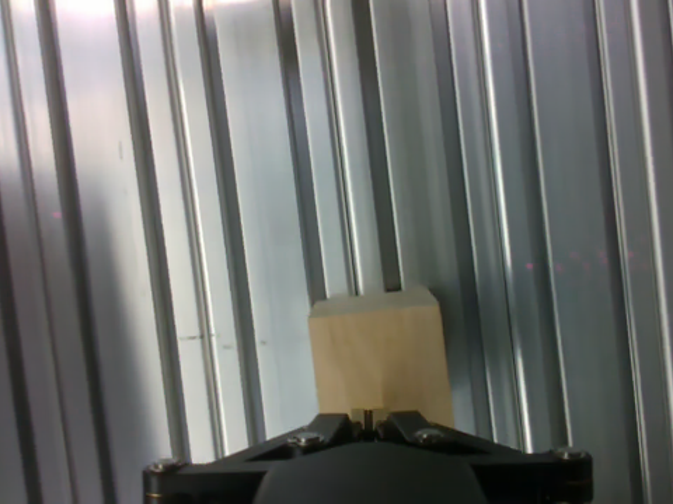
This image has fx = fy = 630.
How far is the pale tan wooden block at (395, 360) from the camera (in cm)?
27.1
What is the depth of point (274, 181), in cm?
32.9
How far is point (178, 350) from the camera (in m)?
0.33
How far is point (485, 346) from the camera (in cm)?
33.5
